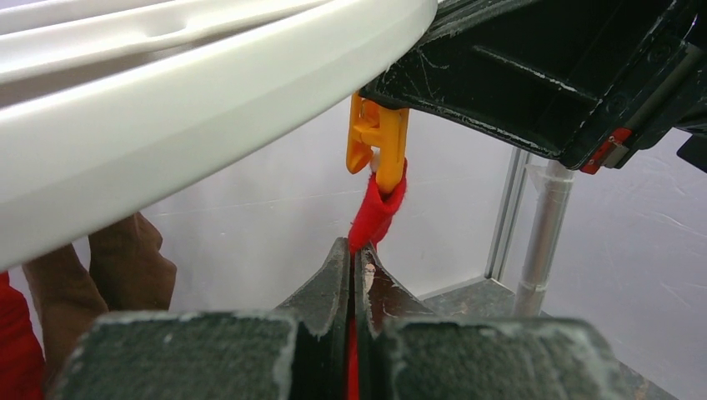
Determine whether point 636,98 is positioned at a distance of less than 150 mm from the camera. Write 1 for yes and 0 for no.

1

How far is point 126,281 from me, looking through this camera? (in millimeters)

331 mm

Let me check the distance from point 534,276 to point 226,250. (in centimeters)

39.2 cm

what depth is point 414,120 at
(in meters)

0.596 m

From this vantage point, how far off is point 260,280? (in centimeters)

55.0 cm

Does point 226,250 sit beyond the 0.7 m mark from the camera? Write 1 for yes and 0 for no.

0

